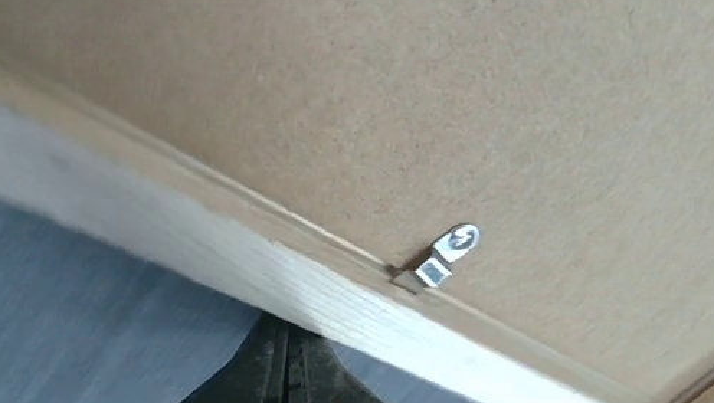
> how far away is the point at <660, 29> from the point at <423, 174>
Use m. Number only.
0.057
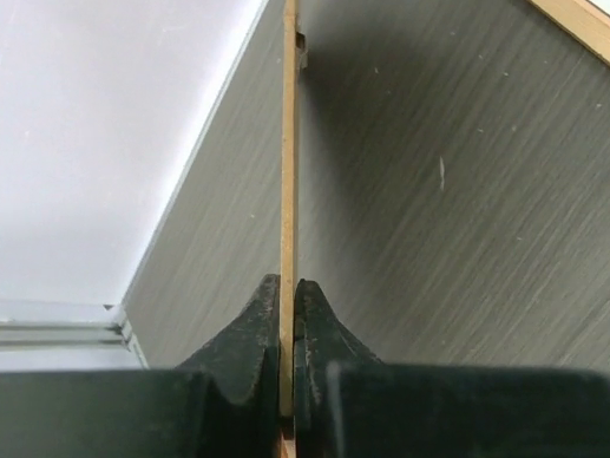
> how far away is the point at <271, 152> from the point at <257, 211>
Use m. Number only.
0.065
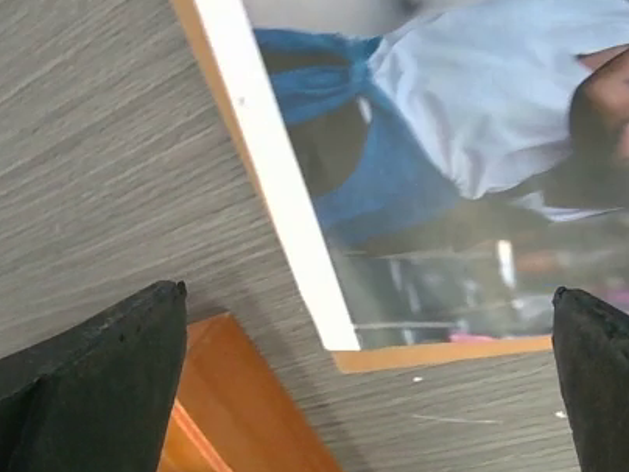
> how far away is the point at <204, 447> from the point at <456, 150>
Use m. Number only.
0.142
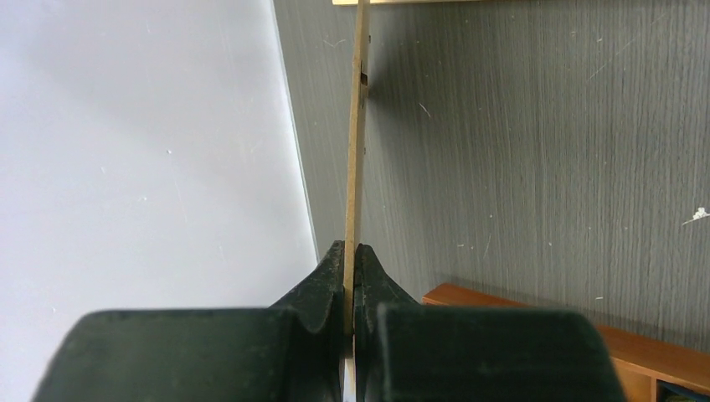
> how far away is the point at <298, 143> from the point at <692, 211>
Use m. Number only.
0.599
